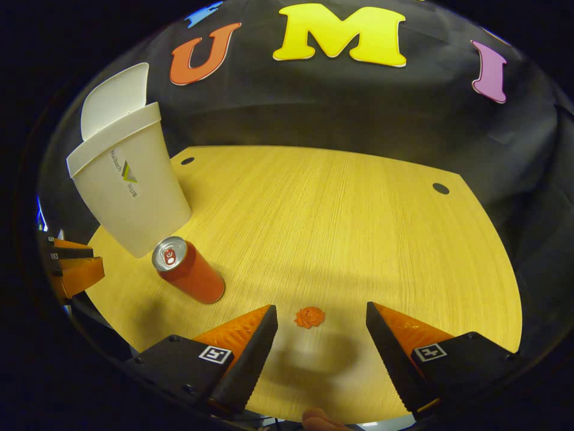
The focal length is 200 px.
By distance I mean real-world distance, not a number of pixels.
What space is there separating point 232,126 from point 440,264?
0.723 metres

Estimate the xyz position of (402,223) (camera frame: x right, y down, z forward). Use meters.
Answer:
(0.221, 0.017, 0.321)

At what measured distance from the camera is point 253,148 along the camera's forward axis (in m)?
0.628

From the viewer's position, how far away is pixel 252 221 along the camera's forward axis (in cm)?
35.8

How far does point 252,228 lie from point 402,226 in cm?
28.1

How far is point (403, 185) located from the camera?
41.3 centimetres

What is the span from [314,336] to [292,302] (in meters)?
0.062

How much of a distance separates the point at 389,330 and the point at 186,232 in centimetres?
37.8

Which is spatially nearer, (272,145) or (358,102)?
(358,102)

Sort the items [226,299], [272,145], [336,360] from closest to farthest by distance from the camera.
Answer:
[336,360], [226,299], [272,145]

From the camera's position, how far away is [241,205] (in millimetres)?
396

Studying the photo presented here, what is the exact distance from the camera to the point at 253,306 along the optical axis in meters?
0.237

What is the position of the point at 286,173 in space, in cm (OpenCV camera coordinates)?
(-0.5, -12.2, 48.1)

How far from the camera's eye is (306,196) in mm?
405

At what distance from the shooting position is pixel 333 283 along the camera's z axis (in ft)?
0.826

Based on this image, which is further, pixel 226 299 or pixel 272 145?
pixel 272 145

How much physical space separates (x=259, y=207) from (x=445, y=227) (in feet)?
1.287

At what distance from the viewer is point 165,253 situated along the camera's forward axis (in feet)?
0.601

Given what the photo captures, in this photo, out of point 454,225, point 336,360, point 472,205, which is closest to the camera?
point 336,360

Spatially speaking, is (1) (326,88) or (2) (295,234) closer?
(2) (295,234)

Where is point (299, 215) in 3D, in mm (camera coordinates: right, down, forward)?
(24, 1, 361)

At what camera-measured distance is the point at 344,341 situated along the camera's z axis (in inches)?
7.27

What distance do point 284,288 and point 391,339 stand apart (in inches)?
7.58
